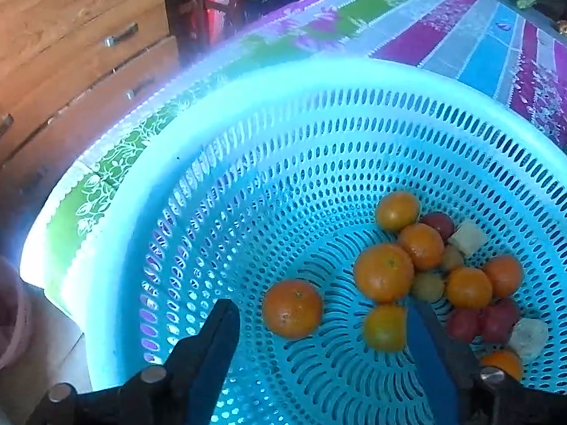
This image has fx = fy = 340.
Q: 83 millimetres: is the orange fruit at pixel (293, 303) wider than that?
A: no
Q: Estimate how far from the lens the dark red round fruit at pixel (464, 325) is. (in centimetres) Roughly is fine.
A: Roughly 23 centimetres from the viewpoint.
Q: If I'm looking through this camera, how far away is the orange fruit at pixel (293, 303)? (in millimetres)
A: It's roughly 210 millimetres from the lens.
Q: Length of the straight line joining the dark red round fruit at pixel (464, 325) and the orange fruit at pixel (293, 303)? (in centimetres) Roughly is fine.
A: Around 13 centimetres.
